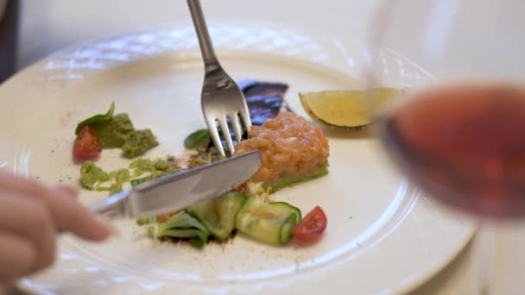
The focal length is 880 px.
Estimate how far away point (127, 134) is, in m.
0.615
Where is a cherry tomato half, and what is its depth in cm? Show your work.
Location: (311, 225)
Endpoints: (297, 238), (324, 213)
Apparent size = sqrt((324 - 297)**2 + (238 - 213)**2) = 37 px
Actual size ~ 2.2 cm
Distance = focal length * actual size / apparent size = 880 * 2.2 / 37 = 52.3 cm
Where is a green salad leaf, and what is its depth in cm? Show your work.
Location: (181, 229)
Endpoints: (142, 223), (209, 233)
Apparent size = sqrt((209 - 142)**2 + (233 - 223)**2) = 68 px
Actual size ~ 4.1 cm
Distance = focal length * actual size / apparent size = 880 * 4.1 / 68 = 53.1 cm
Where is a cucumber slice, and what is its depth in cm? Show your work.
Location: (268, 221)
Endpoints: (236, 217), (296, 224)
Apparent size = sqrt((296 - 236)**2 + (224 - 217)**2) = 60 px
Actual size ~ 3.7 cm
Distance = focal length * actual size / apparent size = 880 * 3.7 / 60 = 54.3 cm
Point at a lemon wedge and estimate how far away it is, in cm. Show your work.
Location: (345, 106)
Endpoints: (305, 109), (401, 91)
Apparent size = sqrt((401 - 305)**2 + (109 - 91)**2) = 98 px
Actual size ~ 7.0 cm
Distance = focal length * actual size / apparent size = 880 * 7.0 / 98 = 62.9 cm
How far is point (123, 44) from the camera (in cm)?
73.1
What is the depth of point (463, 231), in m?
0.512
